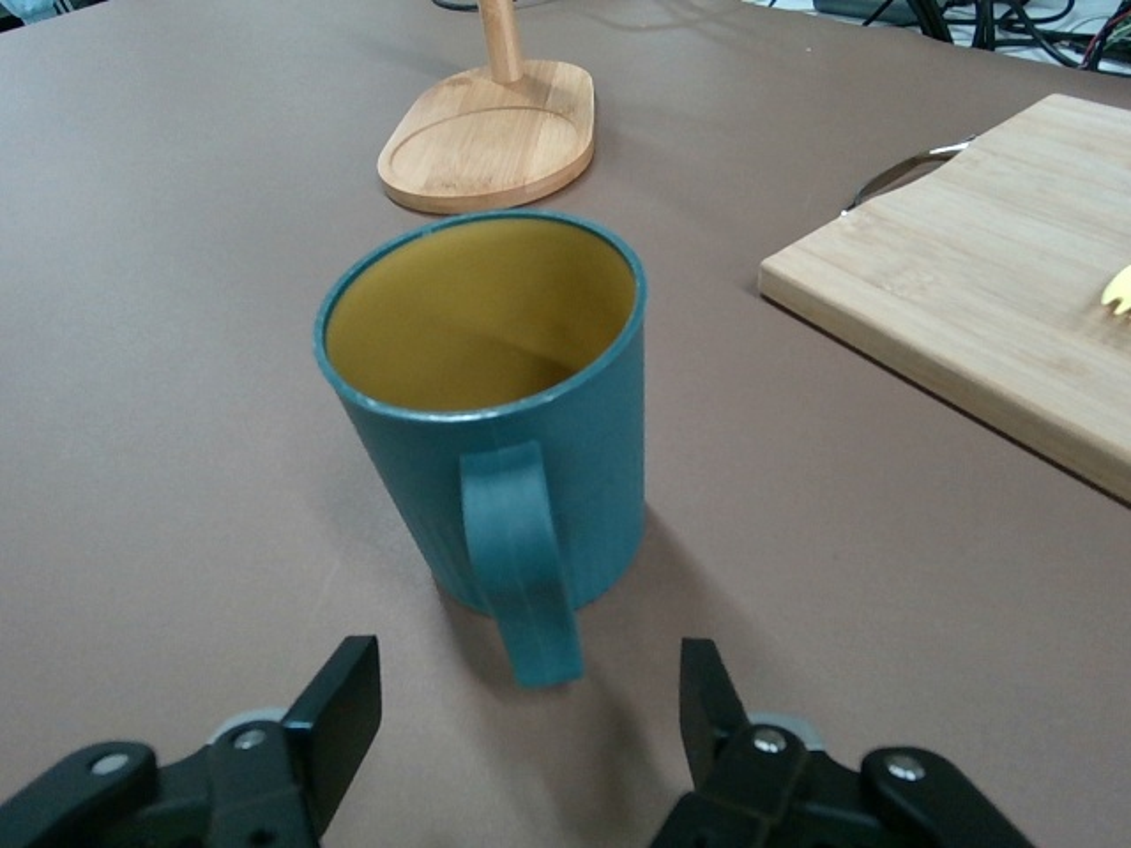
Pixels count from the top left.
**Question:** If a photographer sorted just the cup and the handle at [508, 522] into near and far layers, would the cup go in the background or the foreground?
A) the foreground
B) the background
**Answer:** B)

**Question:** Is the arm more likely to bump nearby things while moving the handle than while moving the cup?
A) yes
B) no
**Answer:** B)

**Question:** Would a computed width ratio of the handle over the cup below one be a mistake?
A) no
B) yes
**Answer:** A)

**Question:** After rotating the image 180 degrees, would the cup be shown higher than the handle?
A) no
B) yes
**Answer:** A)

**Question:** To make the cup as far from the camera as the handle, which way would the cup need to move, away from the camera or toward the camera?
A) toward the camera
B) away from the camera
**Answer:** A)

